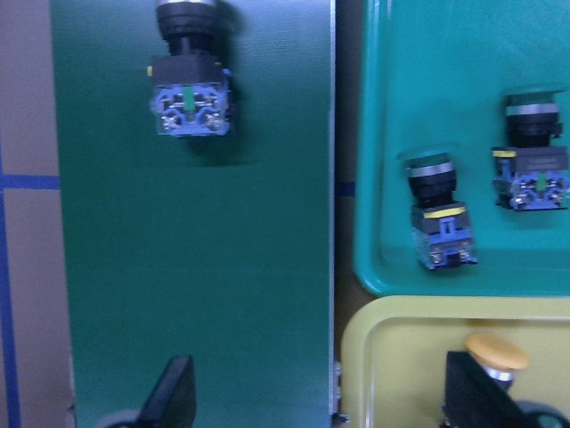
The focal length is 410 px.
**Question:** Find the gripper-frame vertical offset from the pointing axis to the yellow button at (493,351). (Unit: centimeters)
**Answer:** Down: 4.2 centimeters.

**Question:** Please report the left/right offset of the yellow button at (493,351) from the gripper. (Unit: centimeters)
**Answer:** Right: 12.1 centimeters.

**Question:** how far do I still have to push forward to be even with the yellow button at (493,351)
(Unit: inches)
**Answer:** About 4.0 inches.

